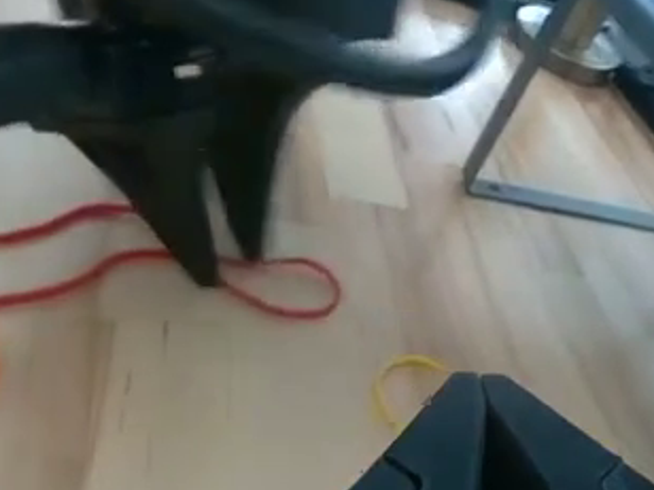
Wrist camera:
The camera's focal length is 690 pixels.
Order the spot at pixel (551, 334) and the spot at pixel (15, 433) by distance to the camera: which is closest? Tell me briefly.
the spot at pixel (15, 433)
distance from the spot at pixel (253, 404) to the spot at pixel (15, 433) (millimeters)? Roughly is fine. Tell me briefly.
70mm or so.
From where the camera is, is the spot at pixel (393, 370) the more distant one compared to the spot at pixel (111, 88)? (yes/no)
yes
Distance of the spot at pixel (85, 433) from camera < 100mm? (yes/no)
no
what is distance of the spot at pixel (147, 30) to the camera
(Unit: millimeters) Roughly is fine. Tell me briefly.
211mm, roughly.
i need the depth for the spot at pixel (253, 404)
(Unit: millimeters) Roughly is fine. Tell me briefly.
Roughly 235mm.
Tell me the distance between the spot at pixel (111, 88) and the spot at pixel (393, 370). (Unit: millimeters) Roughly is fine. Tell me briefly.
My estimate is 139mm.
